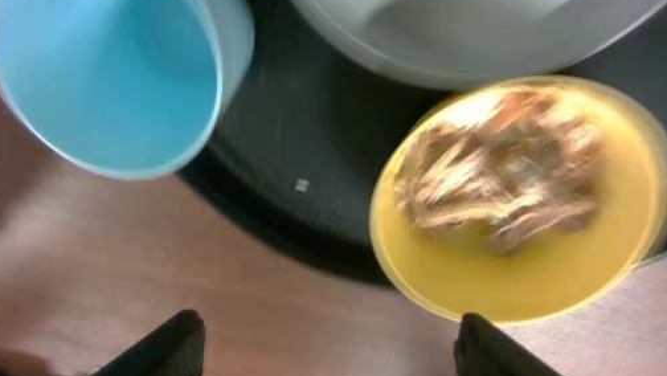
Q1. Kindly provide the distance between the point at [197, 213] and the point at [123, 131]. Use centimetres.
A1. 10.4 centimetres

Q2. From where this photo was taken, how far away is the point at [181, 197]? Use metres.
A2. That's 0.252 metres.

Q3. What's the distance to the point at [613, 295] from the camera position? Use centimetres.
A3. I'd estimate 26.1 centimetres.

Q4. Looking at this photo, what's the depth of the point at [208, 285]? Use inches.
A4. It's about 11.1 inches away.

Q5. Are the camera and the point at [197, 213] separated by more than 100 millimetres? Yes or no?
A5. Yes

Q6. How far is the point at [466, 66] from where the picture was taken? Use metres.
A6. Maybe 0.193 metres.

